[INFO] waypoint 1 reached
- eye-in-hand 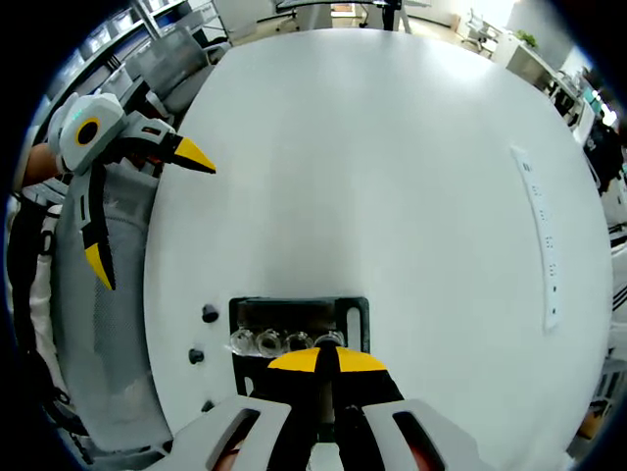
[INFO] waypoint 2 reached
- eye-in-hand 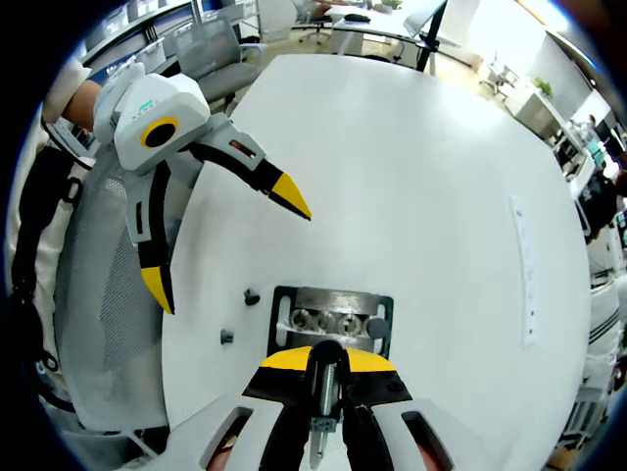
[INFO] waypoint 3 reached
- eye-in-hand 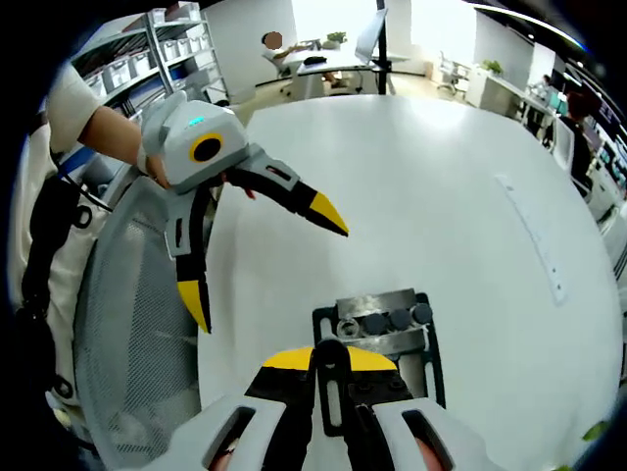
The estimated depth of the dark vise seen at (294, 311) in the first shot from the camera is 15.0 cm.
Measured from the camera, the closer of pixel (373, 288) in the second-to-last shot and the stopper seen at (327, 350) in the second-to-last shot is the stopper seen at (327, 350) in the second-to-last shot.
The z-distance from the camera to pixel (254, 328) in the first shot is 14.7 cm.
